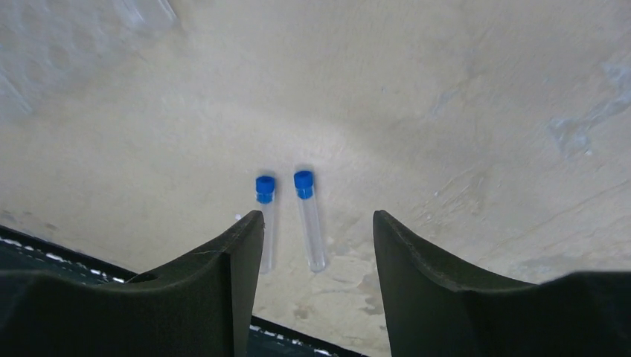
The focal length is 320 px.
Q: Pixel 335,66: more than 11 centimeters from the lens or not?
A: yes
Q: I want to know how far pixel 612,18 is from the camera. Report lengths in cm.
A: 16.8 centimeters
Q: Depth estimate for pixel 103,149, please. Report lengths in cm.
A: 22.9 centimeters
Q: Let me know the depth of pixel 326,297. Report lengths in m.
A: 0.274 meters
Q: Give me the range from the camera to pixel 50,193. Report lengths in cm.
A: 25.0 centimeters
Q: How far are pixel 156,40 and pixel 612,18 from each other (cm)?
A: 25.3 centimeters
